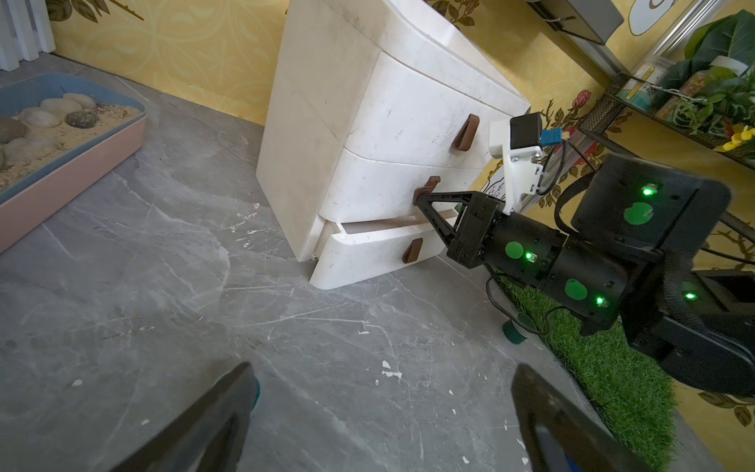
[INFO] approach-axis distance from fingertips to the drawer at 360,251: 19 centimeters
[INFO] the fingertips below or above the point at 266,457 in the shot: above
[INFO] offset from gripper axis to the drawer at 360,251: 2 centimeters to the left and 7 centimeters down
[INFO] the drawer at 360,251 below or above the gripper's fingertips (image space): above
